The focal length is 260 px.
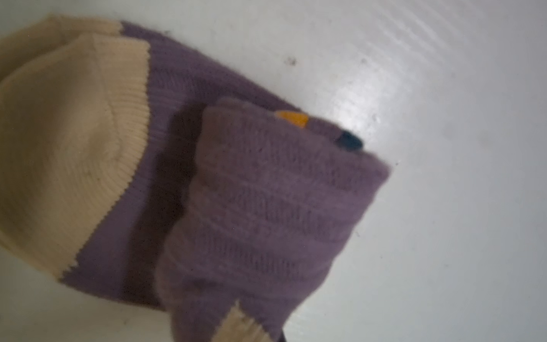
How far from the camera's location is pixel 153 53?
0.077m

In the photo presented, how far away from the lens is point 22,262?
82mm

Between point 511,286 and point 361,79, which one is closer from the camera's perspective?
point 361,79

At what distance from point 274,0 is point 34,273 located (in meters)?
0.126

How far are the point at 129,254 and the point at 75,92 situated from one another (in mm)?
52

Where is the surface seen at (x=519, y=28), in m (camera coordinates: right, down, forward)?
(0.094, -0.051, 0.115)

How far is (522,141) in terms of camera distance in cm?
12.7

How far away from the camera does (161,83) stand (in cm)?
7.8

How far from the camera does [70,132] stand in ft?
0.231

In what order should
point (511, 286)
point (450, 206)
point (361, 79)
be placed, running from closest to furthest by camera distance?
point (361, 79) → point (450, 206) → point (511, 286)

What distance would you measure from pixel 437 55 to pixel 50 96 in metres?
0.134

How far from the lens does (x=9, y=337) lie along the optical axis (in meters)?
0.086

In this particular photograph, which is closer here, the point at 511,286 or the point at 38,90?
the point at 38,90

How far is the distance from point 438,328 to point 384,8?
14.4 cm

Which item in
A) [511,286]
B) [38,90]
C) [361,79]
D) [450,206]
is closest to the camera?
[38,90]

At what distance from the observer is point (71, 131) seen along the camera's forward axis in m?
0.070

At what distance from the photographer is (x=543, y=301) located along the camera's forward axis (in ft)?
0.507

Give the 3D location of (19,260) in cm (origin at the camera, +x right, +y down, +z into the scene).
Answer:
(-9.4, 3.1, 8.2)

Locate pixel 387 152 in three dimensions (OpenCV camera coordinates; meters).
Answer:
(0.045, -0.007, 0.111)

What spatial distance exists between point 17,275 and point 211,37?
0.108 metres

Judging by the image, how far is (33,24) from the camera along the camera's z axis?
2.83 inches

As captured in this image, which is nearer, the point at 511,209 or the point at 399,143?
the point at 399,143

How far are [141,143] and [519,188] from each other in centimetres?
16.4
